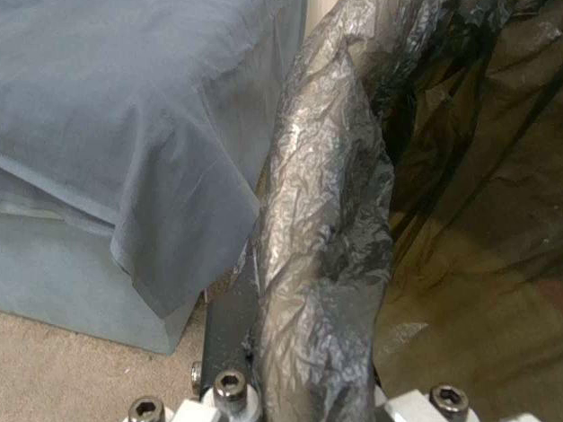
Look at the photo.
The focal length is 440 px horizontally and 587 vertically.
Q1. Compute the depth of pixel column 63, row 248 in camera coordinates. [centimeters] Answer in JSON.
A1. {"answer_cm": 49.8}

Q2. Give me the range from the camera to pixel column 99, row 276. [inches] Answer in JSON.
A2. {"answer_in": 20.0}

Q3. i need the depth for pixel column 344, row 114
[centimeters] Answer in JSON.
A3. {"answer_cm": 12.5}

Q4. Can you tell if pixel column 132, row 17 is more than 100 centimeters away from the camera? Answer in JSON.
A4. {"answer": false}

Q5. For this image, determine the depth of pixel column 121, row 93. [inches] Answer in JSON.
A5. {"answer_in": 15.3}

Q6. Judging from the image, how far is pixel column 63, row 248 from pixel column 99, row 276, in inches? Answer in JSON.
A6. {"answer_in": 1.9}

